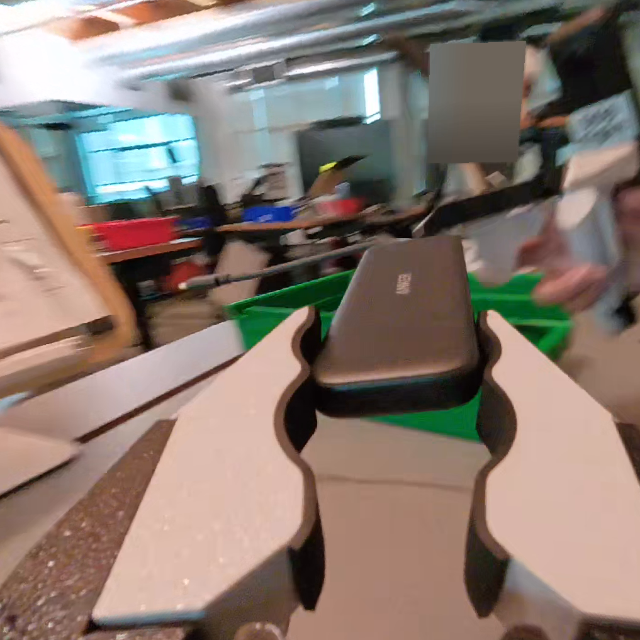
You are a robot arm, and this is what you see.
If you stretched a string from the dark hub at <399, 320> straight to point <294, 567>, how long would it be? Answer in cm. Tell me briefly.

Straight line: 7.4 cm.

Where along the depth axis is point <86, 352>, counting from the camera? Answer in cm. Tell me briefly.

43.2 cm.

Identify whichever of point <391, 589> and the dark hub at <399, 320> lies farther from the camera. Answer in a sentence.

That's point <391, 589>.

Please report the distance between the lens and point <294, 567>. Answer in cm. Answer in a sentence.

It's about 6.8 cm away.

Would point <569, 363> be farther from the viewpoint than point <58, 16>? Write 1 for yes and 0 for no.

0

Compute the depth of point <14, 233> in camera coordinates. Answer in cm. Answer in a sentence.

I'd say 46.0 cm.

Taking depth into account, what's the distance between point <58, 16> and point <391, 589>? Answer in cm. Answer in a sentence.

It's about 642.0 cm.

